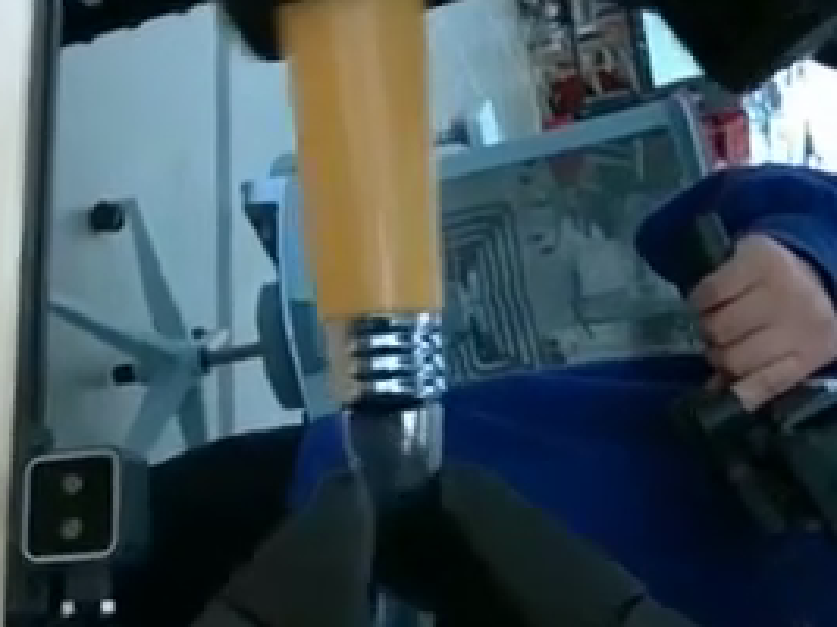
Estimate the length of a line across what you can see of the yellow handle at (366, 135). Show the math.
Actual size: about 1.3 cm
Edges: (300, 140), (428, 132)
Size in pixels = sqrt((428 - 300)^2 + (140 - 132)^2) = 128 px
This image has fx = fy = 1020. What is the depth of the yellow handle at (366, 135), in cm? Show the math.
Depth = focal length * actual size / size in pixels = 1020 * 1.3 / 128 = 10.4 cm
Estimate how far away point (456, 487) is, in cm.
9.8
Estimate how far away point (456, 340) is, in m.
1.500
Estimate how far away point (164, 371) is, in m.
1.919
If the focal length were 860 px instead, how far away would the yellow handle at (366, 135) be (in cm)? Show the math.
Depth = focal length * actual size / size in pixels = 860 * 1.3 / 128 = 8.7 cm
